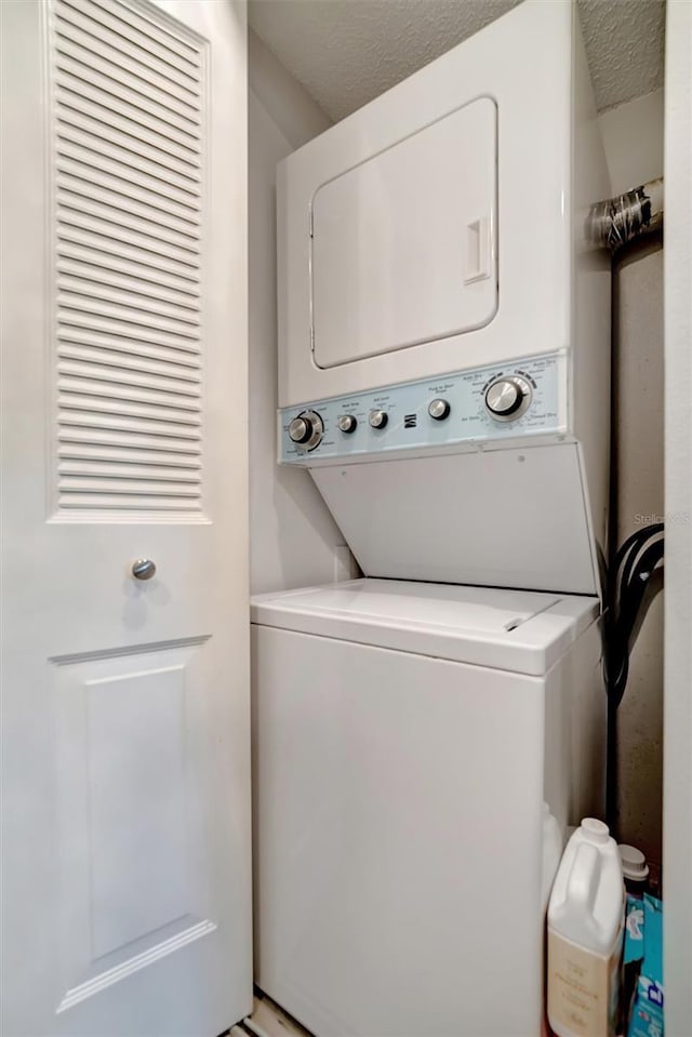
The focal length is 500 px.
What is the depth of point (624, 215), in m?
1.48
